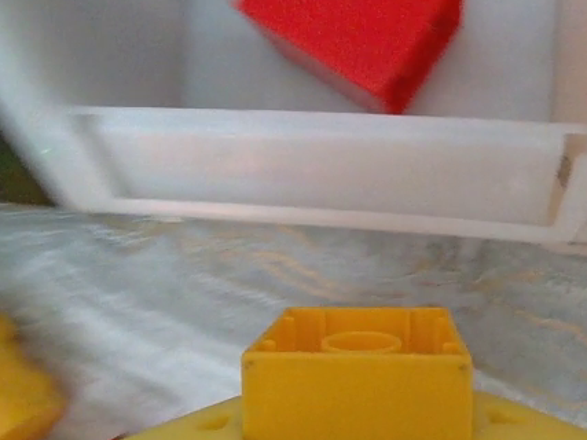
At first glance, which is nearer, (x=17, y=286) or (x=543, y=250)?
(x=543, y=250)

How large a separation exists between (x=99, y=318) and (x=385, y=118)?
0.109 meters

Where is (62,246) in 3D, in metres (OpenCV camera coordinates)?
(-0.068, 0.008, 0.166)

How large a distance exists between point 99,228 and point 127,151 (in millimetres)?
58

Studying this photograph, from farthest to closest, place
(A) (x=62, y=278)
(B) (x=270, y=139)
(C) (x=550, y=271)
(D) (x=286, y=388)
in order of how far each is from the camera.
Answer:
(A) (x=62, y=278)
(C) (x=550, y=271)
(B) (x=270, y=139)
(D) (x=286, y=388)

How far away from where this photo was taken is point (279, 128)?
101 millimetres

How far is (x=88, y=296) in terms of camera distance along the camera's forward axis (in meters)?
0.163

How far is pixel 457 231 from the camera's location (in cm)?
10.4

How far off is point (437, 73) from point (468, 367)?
9.0 cm

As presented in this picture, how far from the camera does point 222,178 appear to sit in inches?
4.37

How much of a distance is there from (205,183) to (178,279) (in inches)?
2.01

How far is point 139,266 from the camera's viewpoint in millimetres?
159

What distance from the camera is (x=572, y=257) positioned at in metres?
0.126

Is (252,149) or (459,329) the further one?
(459,329)

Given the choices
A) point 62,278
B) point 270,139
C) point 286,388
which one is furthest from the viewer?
point 62,278

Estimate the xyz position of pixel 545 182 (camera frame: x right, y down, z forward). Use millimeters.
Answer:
(45, -7, 91)

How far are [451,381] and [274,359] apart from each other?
2.3 centimetres

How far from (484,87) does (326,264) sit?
0.201 ft

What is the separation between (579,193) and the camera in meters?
0.088

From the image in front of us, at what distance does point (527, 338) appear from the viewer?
0.129m

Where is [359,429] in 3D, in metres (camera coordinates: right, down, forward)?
(0.009, 0.027, 0.068)

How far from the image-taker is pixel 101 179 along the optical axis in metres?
0.118

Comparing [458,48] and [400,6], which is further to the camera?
[458,48]
